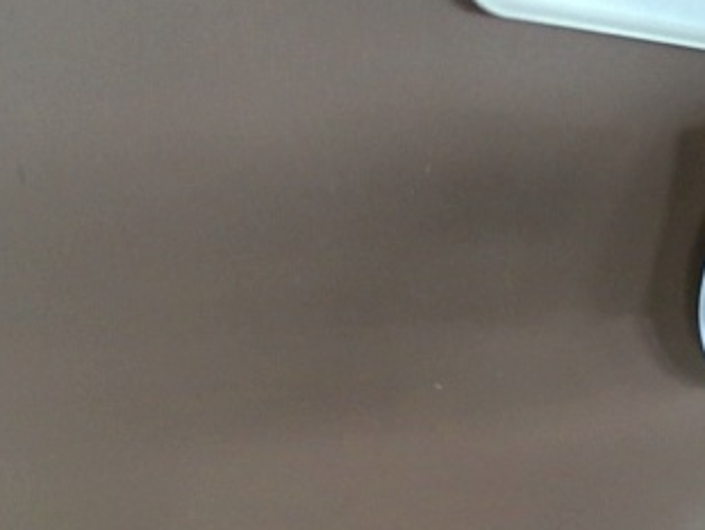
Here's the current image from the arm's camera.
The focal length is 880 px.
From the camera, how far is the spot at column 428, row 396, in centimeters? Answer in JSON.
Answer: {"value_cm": 51.9}
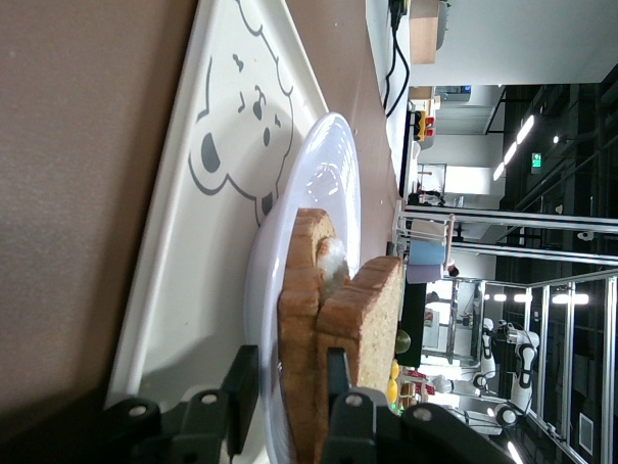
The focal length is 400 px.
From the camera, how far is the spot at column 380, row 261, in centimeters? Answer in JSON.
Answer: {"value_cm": 25.7}
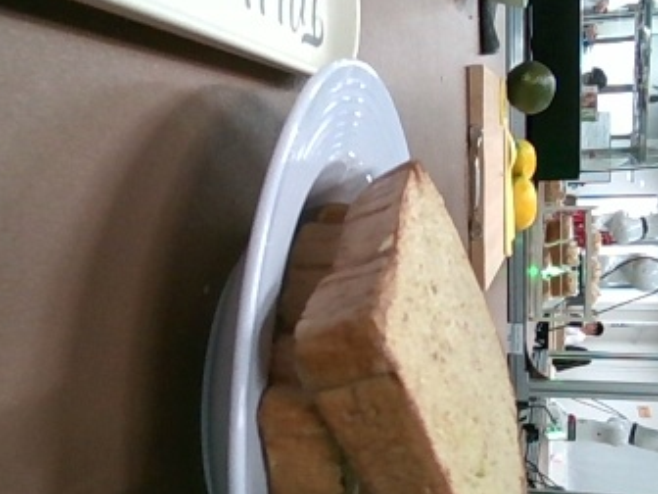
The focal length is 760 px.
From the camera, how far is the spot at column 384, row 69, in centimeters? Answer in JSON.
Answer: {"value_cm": 43.1}
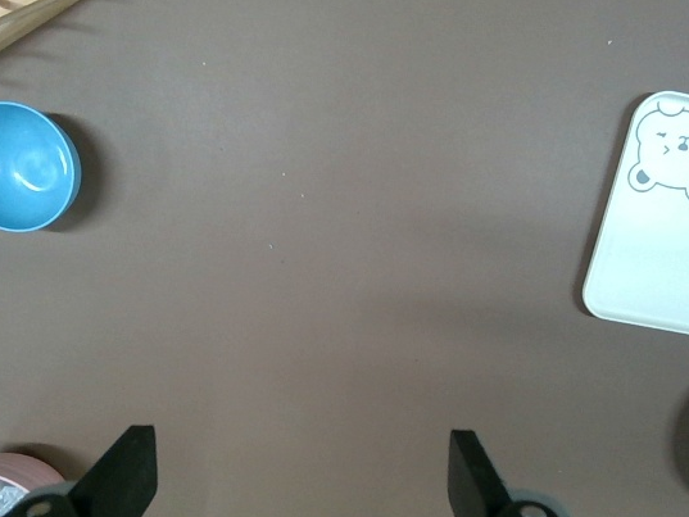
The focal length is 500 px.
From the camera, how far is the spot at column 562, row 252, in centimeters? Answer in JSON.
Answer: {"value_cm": 59.7}
